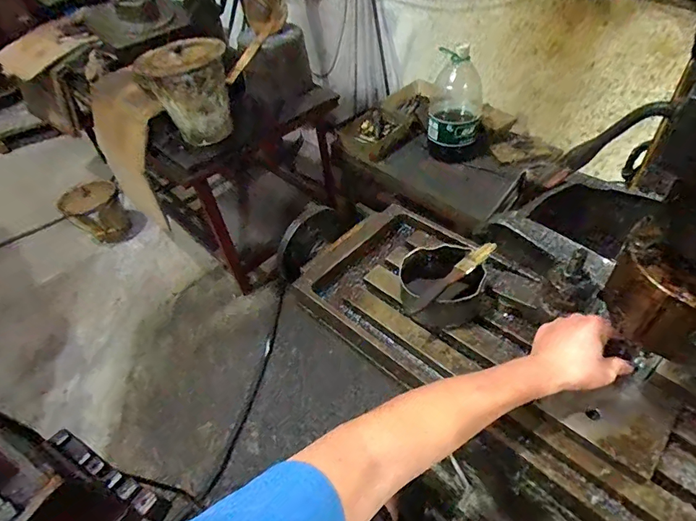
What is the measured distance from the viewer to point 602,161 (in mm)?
1574

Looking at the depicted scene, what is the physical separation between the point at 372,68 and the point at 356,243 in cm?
164.9

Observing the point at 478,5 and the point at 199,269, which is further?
the point at 199,269

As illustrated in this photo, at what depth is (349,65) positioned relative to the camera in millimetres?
2058

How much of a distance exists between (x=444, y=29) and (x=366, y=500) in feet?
6.214

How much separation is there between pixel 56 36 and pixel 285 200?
110.6 cm

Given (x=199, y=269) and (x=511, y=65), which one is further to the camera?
(x=199, y=269)

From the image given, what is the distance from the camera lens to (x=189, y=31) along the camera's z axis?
1475 mm

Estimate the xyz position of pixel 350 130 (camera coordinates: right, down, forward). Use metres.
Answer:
(0.011, -0.513, 1.691)

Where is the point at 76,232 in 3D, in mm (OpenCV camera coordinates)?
(-1279, -133, 2023)

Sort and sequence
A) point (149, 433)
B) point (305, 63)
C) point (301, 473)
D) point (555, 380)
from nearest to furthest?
point (301, 473) → point (555, 380) → point (149, 433) → point (305, 63)

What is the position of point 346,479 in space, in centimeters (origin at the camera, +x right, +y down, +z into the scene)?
(-0.1, 15.8, 31.0)

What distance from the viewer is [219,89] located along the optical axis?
1.288 metres

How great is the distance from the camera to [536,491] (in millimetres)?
476

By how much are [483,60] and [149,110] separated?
127.6 cm

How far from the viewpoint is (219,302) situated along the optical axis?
177.0cm

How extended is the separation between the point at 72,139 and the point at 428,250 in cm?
227.5

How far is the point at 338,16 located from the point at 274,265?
1153 millimetres

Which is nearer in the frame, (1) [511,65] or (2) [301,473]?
(2) [301,473]

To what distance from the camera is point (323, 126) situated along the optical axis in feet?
5.446

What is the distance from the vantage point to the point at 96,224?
2005mm

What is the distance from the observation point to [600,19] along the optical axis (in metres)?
1.354

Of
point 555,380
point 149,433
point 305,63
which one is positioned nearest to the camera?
point 555,380
